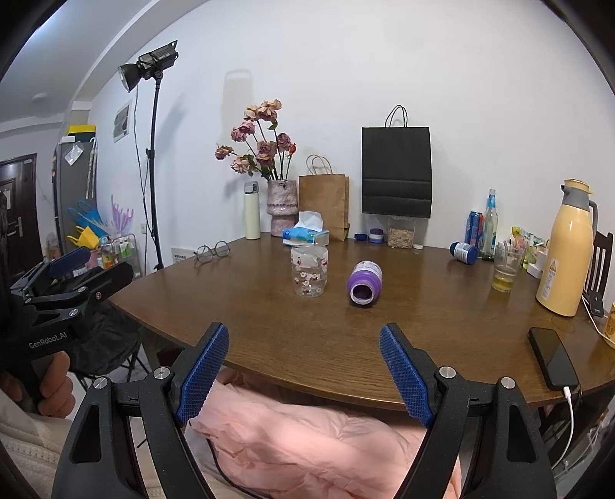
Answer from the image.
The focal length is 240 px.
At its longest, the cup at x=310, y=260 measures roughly 4.0 inches.
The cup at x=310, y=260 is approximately 2.6 inches in width.
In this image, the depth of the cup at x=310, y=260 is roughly 17.0 inches.
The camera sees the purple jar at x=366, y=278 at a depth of 16.1 inches.
